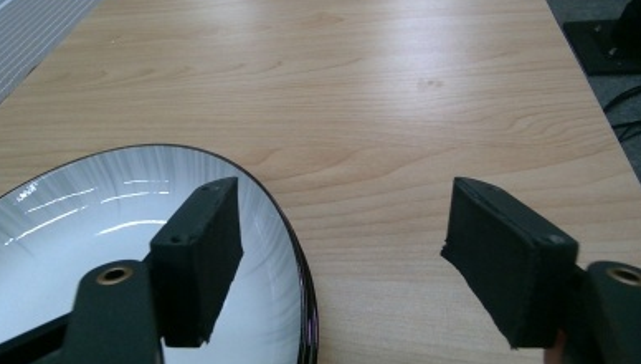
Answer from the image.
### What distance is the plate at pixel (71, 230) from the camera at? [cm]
It's 18.3cm away.

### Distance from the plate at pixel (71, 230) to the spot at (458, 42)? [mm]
283mm or so.

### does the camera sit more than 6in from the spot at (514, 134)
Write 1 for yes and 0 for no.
1

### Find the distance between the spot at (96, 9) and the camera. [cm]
Approximately 41.1cm.

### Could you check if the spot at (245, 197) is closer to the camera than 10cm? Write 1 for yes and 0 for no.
0

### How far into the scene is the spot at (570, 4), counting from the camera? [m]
It's about 1.354m away.

